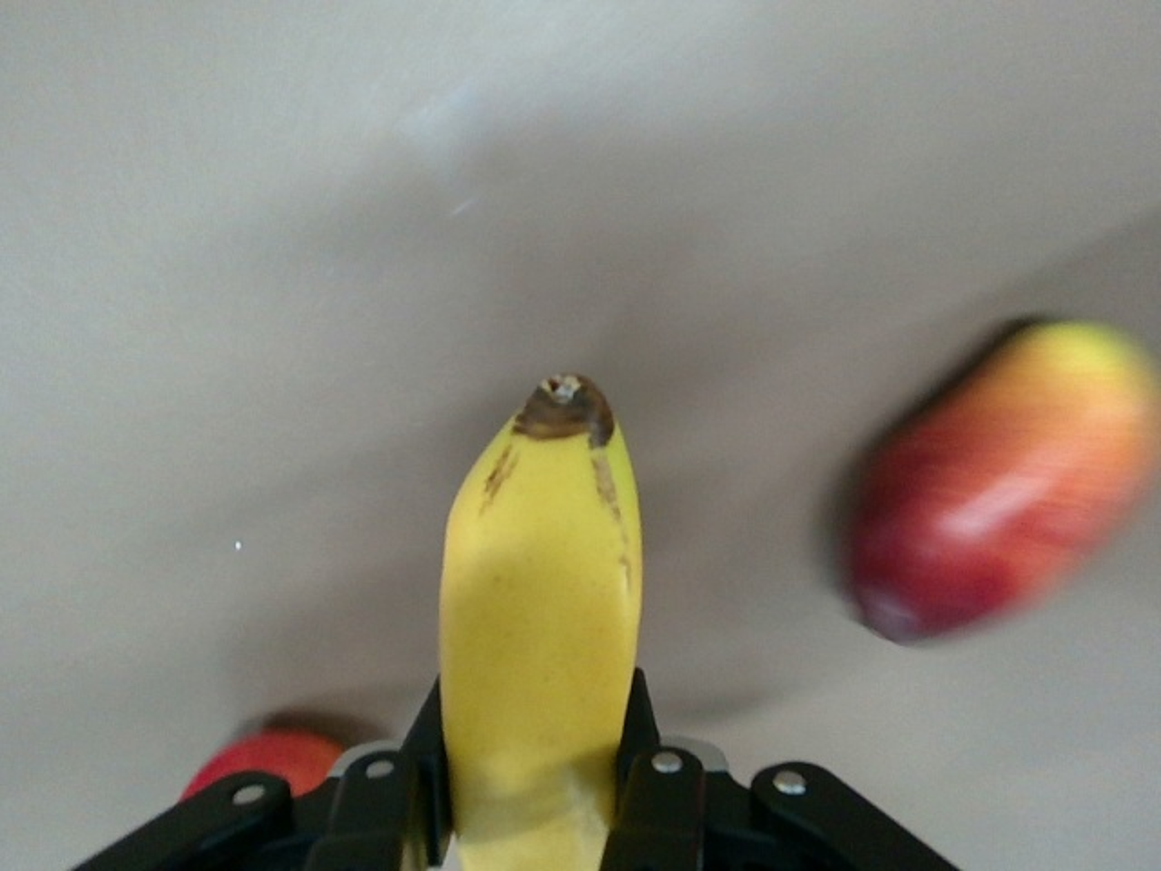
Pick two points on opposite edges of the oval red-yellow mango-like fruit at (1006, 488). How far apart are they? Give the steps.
True span ~ 6.8 cm
Opposite edges: (934, 402), (1071, 567)
Apparent span = sqrt((1071 - 934)**2 + (567 - 402)**2) = 214 px
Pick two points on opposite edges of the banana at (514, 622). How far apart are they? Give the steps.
True span ~ 3.5 cm
Opposite edges: (441, 622), (637, 622)
Apparent span = 637 - 441 = 196 px
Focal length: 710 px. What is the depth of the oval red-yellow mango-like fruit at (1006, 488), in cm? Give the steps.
Depth = focal length * true span / apparent span = 710 * 6.8 / 214 = 22.6 cm
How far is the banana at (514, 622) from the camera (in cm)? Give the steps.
Depth = focal length * true span / apparent span = 710 * 3.5 / 196 = 12.7 cm
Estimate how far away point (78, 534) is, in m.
0.26
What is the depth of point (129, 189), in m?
0.20
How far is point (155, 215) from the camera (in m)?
0.21
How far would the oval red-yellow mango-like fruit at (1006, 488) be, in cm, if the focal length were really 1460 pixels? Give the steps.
Depth = focal length * true span / apparent span = 1460 * 6.8 / 214 = 46.4 cm
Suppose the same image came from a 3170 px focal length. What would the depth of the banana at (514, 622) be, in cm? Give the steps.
Depth = focal length * true span / apparent span = 3170 * 3.5 / 196 = 56.6 cm
